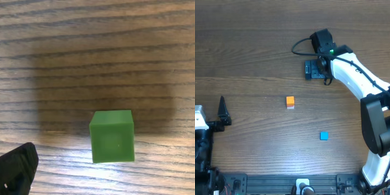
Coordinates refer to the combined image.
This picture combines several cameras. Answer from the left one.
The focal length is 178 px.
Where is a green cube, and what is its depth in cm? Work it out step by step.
Position in the image: (111, 135)
Endpoints: (90, 137), (133, 135)
Size in the image = √((133 − 90)² + (137 − 135)²) = 43 px
Actual size ≈ 2.6 cm
Distance = focal length × actual size ÷ size in the image = 178 × 2.6 ÷ 43 = 10.8 cm
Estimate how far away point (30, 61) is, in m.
0.125
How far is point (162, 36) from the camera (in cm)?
12.3
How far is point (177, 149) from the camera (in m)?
0.138
